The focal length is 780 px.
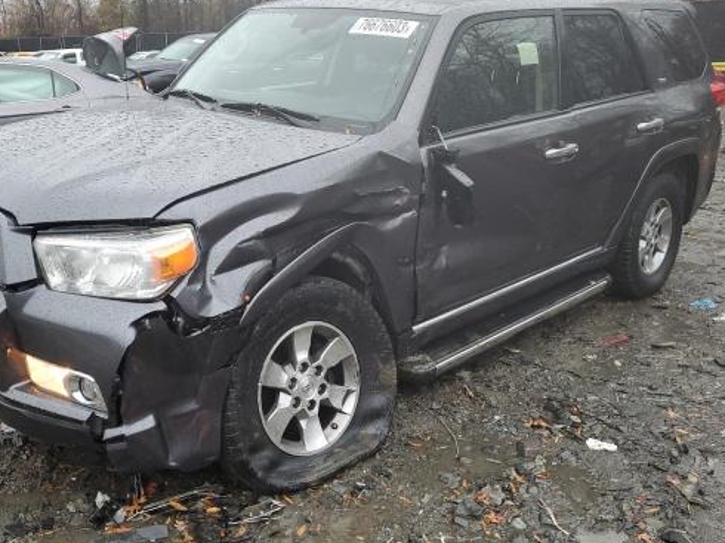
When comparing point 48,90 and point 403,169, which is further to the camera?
point 48,90

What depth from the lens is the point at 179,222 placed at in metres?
2.48

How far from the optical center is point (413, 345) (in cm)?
343

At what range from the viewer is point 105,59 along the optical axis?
192 inches

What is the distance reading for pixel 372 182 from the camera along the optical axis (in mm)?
3034

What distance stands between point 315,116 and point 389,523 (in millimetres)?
1699

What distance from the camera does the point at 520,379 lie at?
415 cm

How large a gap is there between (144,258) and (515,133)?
2023 millimetres

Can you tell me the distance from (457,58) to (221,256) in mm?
1606

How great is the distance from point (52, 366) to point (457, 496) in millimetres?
1603

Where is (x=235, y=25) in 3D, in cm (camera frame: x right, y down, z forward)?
(-71, -139, 434)

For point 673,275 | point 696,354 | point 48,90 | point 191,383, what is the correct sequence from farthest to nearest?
1. point 48,90
2. point 673,275
3. point 696,354
4. point 191,383

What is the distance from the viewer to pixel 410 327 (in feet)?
11.1

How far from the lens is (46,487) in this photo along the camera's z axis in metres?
3.01

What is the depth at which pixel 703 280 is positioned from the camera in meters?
5.81

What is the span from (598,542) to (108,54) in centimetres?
391

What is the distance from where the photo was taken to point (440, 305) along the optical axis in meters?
3.50

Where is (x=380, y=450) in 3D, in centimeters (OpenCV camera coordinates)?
(8, 76, 336)

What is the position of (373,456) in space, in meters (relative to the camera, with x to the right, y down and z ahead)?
(0.05, 0.78, 3.30)

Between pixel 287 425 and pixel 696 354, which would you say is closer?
pixel 287 425

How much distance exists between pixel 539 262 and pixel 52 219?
2516 millimetres

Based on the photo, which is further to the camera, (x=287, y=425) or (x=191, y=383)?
(x=287, y=425)

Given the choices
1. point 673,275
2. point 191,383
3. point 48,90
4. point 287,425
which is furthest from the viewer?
point 48,90
